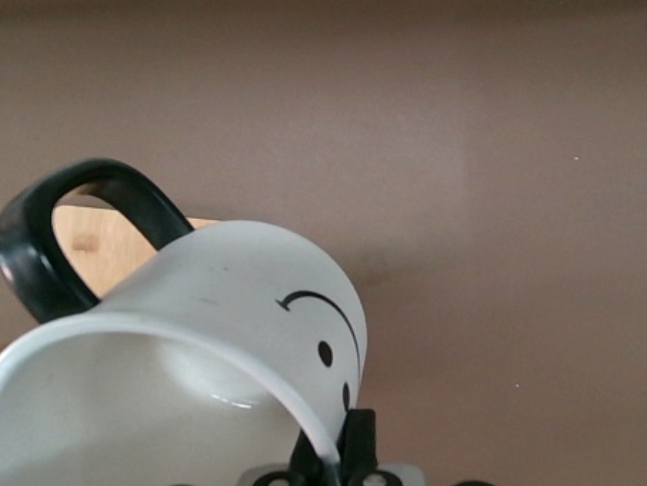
The black handle at x=52, y=240 sits 0.14 m from the camera.
Between the surface at x=389, y=323 and the cup at x=214, y=340, the one lying at greater depth is the surface at x=389, y=323.
The camera is separated from the surface at x=94, y=455 by 0.18 m.
From the viewpoint of this photo, the surface at x=173, y=133 is 0.50 m away.
The straight-line distance between the surface at x=94, y=455 and the black handle at x=52, y=240 is 0.08 m.
The depth gap between the surface at x=84, y=403 and the farther surface at x=460, y=346 is 0.33 m.
The depth of the surface at x=533, y=369 is 0.51 m.
The surface at x=602, y=52 sits 0.49 m from the camera.
